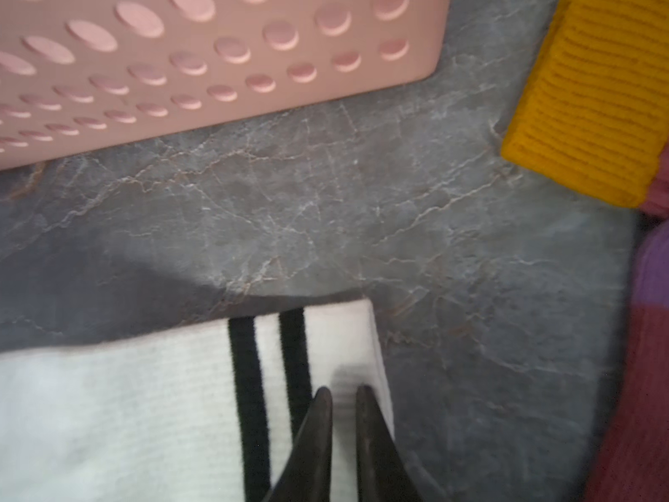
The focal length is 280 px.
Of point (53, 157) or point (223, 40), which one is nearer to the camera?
point (223, 40)

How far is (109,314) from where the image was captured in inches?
5.23

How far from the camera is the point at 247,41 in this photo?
7.9 centimetres

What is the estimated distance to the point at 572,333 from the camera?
0.283ft

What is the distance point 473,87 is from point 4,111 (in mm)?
170

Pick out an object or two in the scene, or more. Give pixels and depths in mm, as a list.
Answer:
- white striped sock [110, 405]: 124 mm

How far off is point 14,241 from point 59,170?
44 mm

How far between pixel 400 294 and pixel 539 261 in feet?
0.148

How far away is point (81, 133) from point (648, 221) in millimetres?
211

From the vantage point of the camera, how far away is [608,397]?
83mm

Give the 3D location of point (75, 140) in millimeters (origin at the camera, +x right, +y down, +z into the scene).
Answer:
(-115, -46, 128)

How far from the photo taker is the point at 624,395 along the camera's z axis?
0.080m

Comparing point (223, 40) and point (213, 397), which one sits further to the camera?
point (213, 397)

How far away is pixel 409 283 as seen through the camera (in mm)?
100

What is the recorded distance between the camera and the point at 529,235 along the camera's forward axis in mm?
91

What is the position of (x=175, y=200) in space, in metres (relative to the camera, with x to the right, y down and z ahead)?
(-0.072, -0.022, 0.130)

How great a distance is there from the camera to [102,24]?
0.229ft

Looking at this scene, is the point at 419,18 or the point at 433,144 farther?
the point at 433,144
